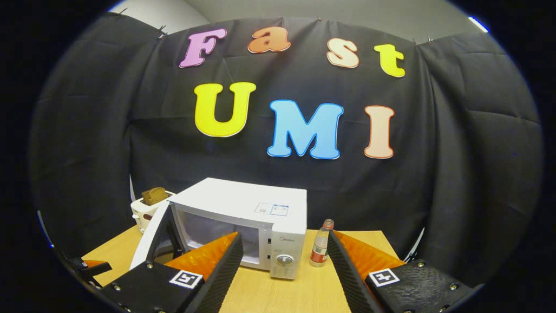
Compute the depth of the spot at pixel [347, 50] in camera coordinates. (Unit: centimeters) 73.5 cm.
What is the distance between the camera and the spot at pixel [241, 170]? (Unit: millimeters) 832 mm.
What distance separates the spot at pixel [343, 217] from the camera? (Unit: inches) 31.4 in.
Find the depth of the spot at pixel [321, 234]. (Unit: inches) 17.8 in.
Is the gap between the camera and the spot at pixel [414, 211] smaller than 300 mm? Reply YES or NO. NO.
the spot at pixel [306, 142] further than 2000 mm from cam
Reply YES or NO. NO.
